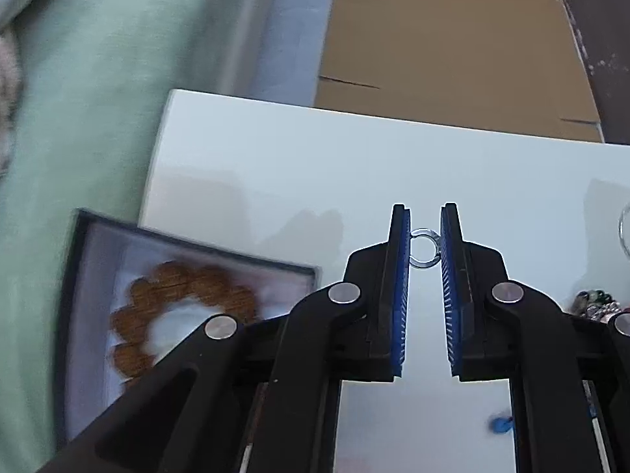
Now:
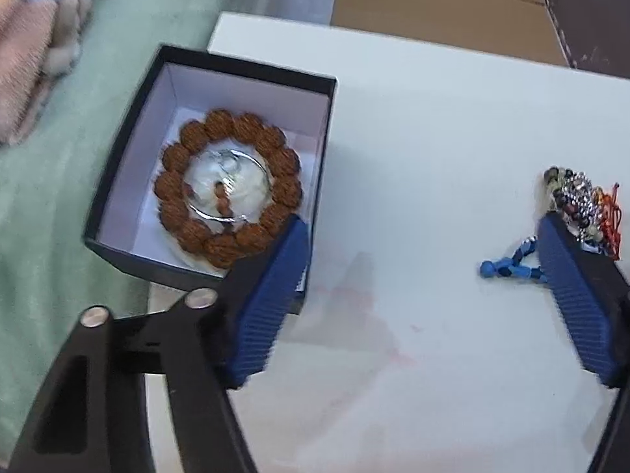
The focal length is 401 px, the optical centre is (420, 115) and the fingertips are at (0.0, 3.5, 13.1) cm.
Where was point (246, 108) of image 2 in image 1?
[204, 265]
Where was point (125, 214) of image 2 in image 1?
[89, 383]
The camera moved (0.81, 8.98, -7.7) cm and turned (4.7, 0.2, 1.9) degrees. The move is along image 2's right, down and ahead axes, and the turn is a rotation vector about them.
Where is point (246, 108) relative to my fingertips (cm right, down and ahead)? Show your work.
In image 1: (204, 265)
Lens distortion: too large to triangulate
Depth ≈ 22.6 cm
Right of the camera ≈ -10.6 cm
Down from the camera ≈ -0.4 cm
Offset = (right, down, depth) - fingertips = (-10.6, -0.4, 22.6) - (0.0, 3.5, 13.1) = (-10.6, -3.9, 9.5) cm
Would the fingertips close on that exact spot? no
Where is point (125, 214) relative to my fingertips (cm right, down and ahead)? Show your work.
In image 1: (89, 383)
Lens distortion: too large to triangulate
Depth ≈ 15.9 cm
Right of the camera ≈ -15.1 cm
Down from the camera ≈ 5.0 cm
Offset = (right, down, depth) - fingertips = (-15.1, 5.0, 15.9) - (0.0, 3.5, 13.1) = (-15.1, 1.5, 2.8) cm
Would the fingertips close on that exact spot? no
